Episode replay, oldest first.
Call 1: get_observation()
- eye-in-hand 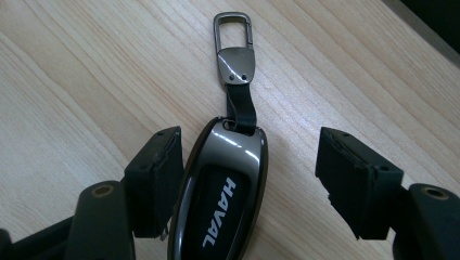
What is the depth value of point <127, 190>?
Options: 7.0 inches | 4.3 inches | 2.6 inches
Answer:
2.6 inches
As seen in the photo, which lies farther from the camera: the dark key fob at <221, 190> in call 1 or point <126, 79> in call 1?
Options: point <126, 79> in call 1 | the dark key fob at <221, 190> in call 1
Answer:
point <126, 79> in call 1
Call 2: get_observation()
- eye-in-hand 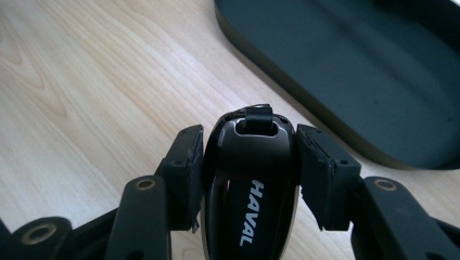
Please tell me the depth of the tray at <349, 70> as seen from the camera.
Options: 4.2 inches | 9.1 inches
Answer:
9.1 inches
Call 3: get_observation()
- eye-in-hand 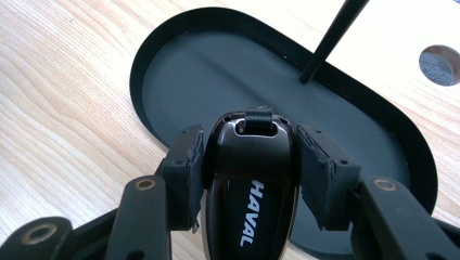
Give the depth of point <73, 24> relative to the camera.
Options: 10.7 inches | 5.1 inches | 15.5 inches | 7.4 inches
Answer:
10.7 inches
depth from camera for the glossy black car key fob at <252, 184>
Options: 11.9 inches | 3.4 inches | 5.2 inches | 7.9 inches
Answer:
3.4 inches
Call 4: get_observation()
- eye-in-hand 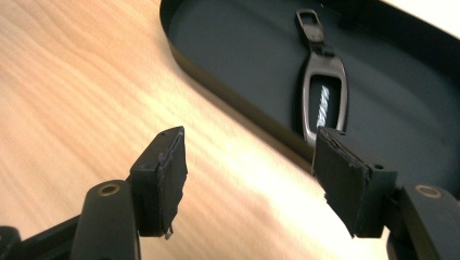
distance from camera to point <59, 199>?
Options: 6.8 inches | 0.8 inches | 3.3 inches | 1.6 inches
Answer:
6.8 inches
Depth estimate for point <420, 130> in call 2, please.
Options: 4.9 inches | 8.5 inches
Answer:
8.5 inches
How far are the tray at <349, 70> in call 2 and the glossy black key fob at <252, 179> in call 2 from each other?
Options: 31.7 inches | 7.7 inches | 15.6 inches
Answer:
7.7 inches
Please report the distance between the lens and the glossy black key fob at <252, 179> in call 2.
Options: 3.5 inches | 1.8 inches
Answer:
3.5 inches
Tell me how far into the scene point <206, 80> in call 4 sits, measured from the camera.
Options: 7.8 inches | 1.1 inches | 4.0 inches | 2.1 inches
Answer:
7.8 inches
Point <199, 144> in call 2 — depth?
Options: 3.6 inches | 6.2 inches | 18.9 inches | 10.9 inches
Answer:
3.6 inches
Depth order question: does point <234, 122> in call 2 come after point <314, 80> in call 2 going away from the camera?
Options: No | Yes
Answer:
No
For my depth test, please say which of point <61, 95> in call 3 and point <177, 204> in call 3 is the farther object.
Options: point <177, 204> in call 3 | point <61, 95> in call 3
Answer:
point <61, 95> in call 3
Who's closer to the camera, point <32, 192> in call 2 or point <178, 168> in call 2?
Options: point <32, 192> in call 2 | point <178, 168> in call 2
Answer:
point <178, 168> in call 2
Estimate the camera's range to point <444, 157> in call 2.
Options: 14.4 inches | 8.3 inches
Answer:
8.3 inches
